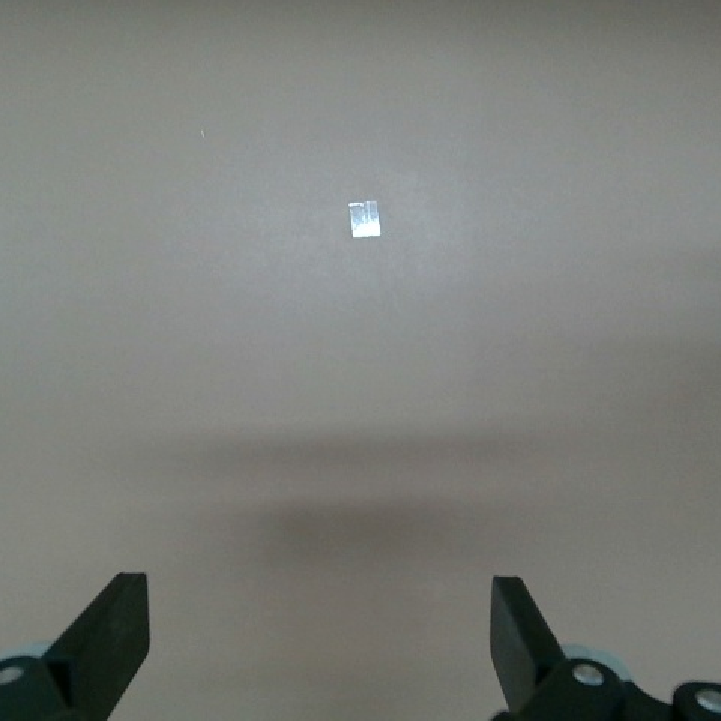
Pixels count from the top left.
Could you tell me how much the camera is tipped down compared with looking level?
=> 85°.
